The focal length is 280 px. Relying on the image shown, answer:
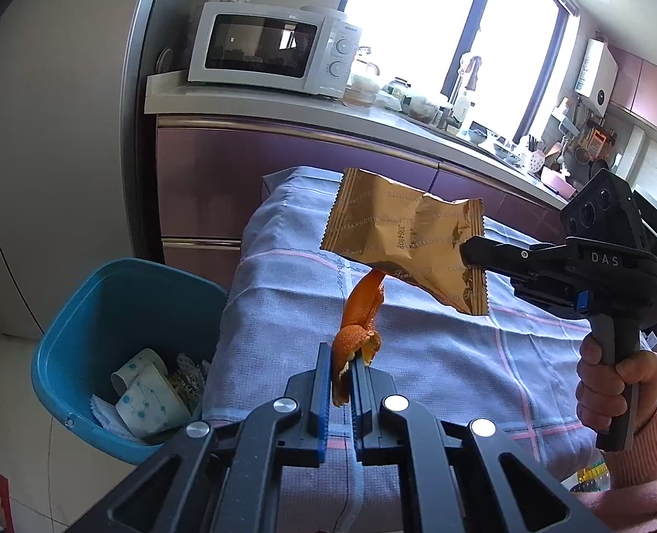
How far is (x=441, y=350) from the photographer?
0.211 m

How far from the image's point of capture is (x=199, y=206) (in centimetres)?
63.3

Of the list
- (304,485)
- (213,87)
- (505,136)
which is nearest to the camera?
(304,485)

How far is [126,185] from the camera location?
0.463 m

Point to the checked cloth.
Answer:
(450, 357)

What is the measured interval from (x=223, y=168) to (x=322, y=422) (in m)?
0.627

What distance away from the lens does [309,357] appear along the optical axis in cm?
17.8

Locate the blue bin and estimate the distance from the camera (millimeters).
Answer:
(105,302), 251 millimeters

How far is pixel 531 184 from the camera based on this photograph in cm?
84.6

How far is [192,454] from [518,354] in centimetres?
29.3

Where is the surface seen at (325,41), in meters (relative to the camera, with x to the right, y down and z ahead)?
(-0.013, -0.603, 0.581)

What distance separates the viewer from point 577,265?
14.1 cm

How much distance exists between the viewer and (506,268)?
0.593 feet

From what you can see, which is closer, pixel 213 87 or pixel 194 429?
pixel 194 429

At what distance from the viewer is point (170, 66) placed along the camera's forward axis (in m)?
0.504

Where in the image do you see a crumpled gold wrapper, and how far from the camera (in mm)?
(408, 238), 196 mm

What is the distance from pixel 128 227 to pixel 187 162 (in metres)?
0.198

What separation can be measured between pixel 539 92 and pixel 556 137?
0.334 meters

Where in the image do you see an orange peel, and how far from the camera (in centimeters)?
[358,320], 12.6 centimeters

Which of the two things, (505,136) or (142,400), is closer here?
(142,400)

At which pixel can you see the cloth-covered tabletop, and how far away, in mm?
(427, 348), 210 mm

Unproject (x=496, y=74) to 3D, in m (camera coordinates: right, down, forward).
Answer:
(0.977, -1.157, 1.162)
